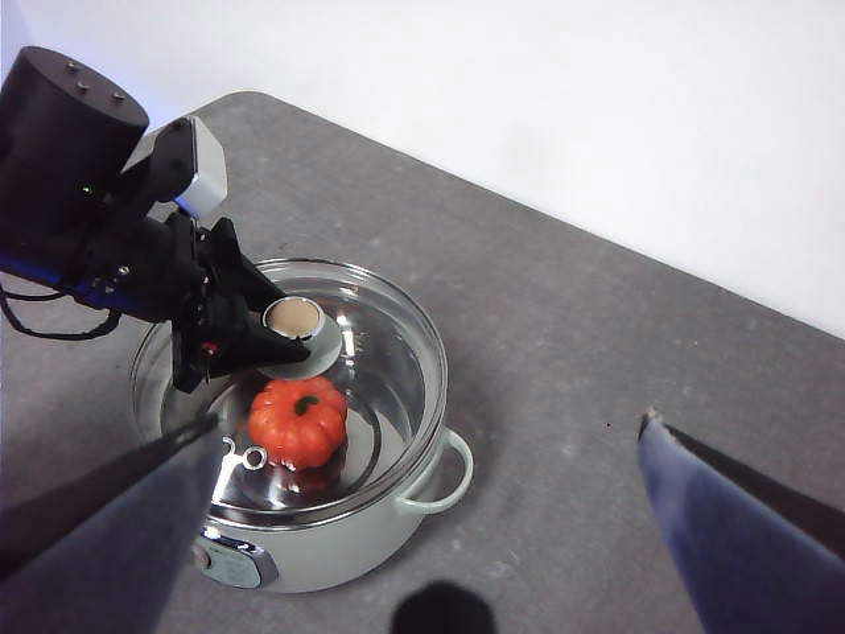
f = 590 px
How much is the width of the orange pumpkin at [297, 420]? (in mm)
75 mm
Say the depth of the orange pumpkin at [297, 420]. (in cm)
47.2 cm
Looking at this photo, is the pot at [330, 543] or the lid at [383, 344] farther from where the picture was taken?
The lid
